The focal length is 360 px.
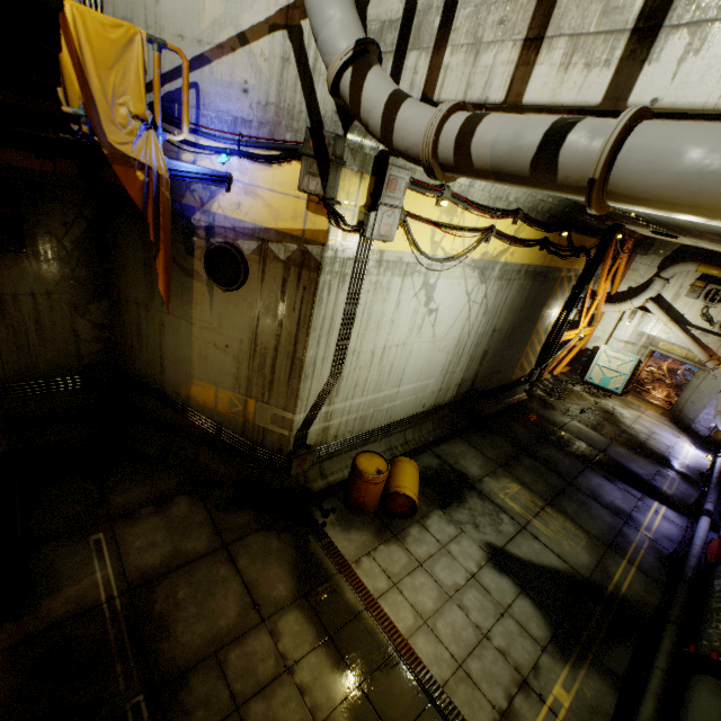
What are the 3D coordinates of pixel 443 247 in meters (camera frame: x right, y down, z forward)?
(1.73, -2.37, 7.55)

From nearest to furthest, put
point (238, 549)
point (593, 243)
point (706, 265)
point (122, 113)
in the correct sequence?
point (122, 113) < point (238, 549) < point (593, 243) < point (706, 265)

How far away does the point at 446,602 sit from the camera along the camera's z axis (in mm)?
6574

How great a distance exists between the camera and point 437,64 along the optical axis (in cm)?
373

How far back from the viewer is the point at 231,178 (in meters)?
5.61

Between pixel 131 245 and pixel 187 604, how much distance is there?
6156mm

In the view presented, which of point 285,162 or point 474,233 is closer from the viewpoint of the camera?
point 285,162

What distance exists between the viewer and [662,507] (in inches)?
416

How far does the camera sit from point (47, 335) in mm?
6816

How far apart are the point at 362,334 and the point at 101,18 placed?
5.48m

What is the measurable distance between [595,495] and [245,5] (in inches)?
518

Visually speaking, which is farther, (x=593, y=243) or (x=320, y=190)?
(x=593, y=243)

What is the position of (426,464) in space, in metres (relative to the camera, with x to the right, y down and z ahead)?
(1.80, 2.85, 9.86)

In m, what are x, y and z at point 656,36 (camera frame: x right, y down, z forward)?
(2.04, -2.23, 2.48)

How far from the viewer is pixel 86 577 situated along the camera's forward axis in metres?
5.62

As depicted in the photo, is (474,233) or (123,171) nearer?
(123,171)

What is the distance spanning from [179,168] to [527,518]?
10.2m

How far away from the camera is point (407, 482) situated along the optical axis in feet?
26.1

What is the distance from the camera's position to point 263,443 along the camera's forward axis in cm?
758

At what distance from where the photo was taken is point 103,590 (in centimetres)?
551

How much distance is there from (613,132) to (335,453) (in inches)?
302

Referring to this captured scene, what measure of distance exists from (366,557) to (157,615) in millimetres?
3551

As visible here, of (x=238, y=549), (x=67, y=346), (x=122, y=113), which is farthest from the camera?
(x=67, y=346)
